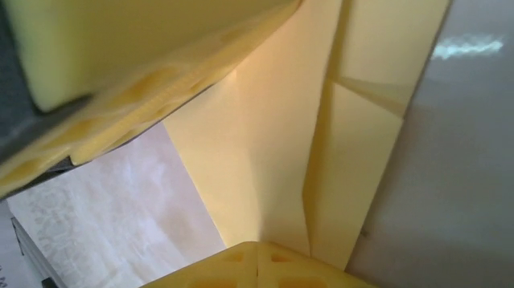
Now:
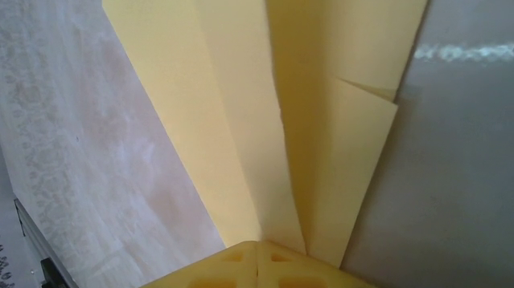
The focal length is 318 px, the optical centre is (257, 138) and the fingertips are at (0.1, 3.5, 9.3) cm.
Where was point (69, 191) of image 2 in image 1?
[68, 206]
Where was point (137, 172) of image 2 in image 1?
[146, 192]
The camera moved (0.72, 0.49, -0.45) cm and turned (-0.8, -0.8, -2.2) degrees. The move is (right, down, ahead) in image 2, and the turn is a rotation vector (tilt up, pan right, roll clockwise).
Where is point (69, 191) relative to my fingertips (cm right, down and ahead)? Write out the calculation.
Same point in image 1: (68, 206)
Lens distortion: small
With the camera's turn undone = (68, 206) rotated by (0.8, 0.8, 2.2) degrees = (72, 194)
Disparity in x = 72 - 69 = 3 px, too small to triangulate
Depth by eye ≈ 25.0 cm
Right of the camera ≈ -15.0 cm
Down from the camera ≈ 4.2 cm
Offset = (right, down, depth) - fingertips = (-15.0, 4.2, 25.0) - (0.1, 3.5, 9.3) = (-15.1, 0.7, 15.7) cm
Between the fingers? no
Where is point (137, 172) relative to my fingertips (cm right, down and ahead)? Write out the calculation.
Same point in image 1: (146, 192)
Lens distortion: small
With the camera's turn undone = (146, 192) rotated by (0.8, 0.8, 2.2) degrees = (149, 183)
Disparity in x = 149 - 137 = 12 px
Pixels from centre = 149 - 257 = -108 px
Depth = (focal length · move right - pixels from centre · move ahead) / disparity = (318 · 0.72 - (-108) · (-0.45)) / 12 = (228.96 - 48.6) / 12 = 180.36 / 12 = 15.0 cm
Right of the camera = (x - centre x) · depth / focal length = (137 - 257) · 15.0 / 318 = -5.7 cm
Down from the camera = (y - centre y) · depth / focal length = (172 - 138) · 15.0 / 318 = 1.6 cm
Offset = (right, down, depth) - fingertips = (-5.7, 1.6, 15.0) - (0.1, 3.5, 9.3) = (-5.8, -1.9, 5.7) cm
Between the fingers? no
